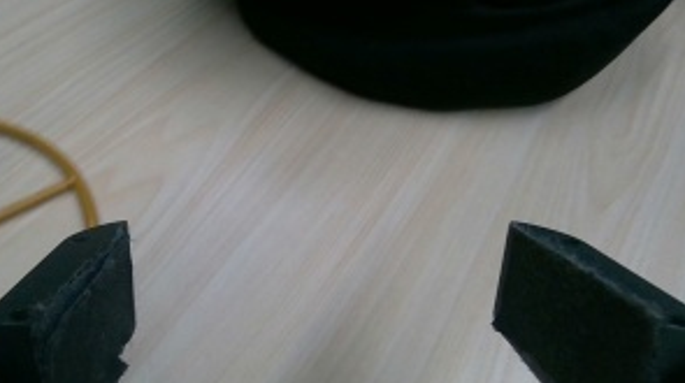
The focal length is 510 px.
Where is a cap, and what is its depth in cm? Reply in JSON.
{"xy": [458, 22], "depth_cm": 23.0}
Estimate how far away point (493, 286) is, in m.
0.197
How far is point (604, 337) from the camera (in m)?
0.073
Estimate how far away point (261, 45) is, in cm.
27.5
